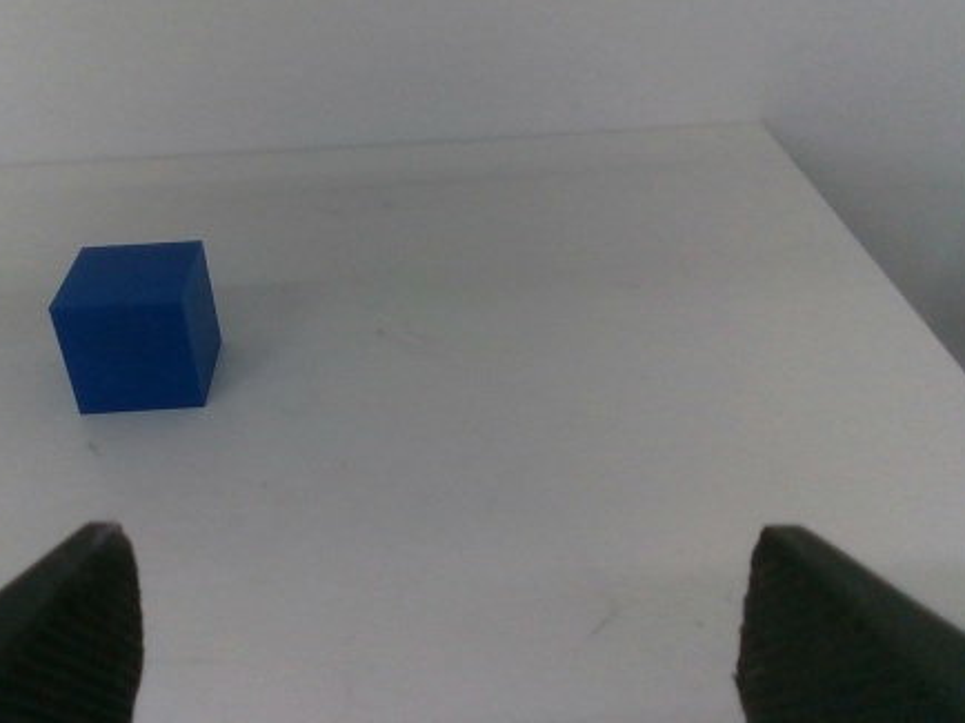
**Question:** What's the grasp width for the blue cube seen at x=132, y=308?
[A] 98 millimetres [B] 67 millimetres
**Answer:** [B]

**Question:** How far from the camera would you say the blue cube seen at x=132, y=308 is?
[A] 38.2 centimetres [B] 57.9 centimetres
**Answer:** [A]

